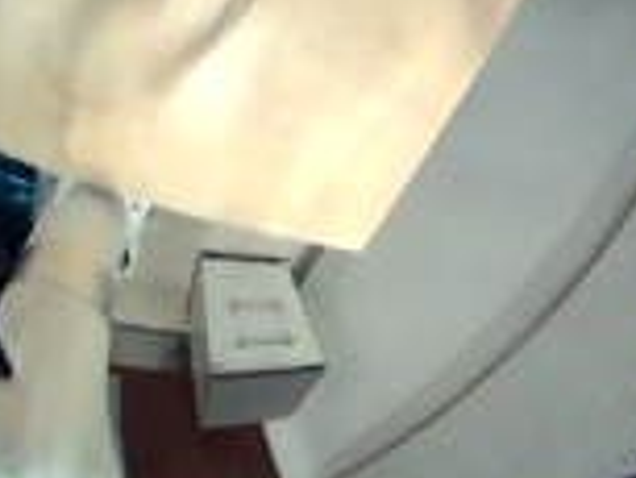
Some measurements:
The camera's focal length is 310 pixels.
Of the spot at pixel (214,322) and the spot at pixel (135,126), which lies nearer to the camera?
spot at pixel (135,126)
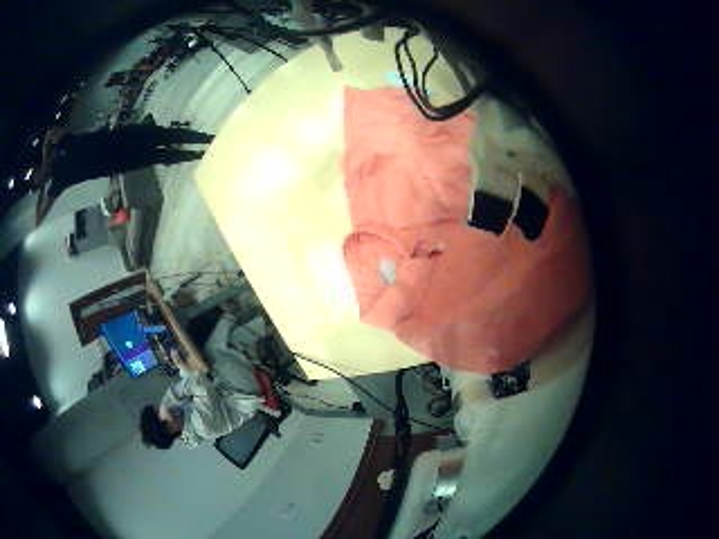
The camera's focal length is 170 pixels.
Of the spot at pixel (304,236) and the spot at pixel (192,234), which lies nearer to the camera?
spot at pixel (304,236)
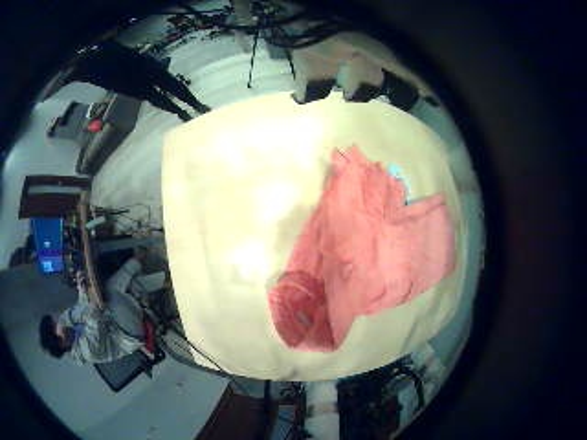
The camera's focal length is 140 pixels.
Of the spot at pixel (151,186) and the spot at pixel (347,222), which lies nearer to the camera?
spot at pixel (347,222)
